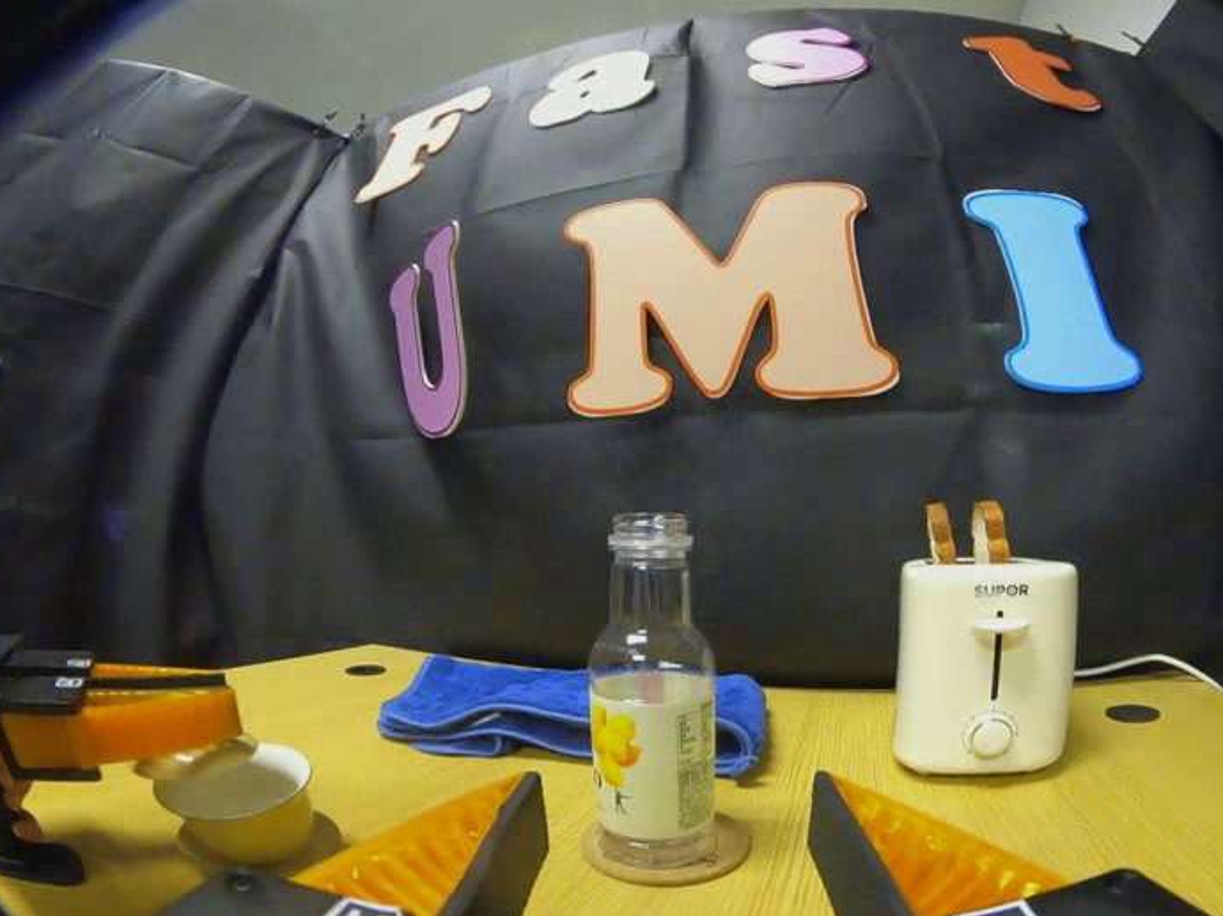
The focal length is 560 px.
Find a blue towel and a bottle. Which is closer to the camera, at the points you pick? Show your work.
Blue towel: pixel (474, 707), depth ≈ 39.8 cm
Bottle: pixel (647, 659), depth ≈ 24.1 cm
Depths: 24.1 < 39.8
Closer: bottle
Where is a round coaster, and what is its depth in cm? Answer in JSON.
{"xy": [734, 840], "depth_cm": 27.3}
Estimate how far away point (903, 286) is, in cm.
52.7
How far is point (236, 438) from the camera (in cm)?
69.5
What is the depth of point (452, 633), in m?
0.736
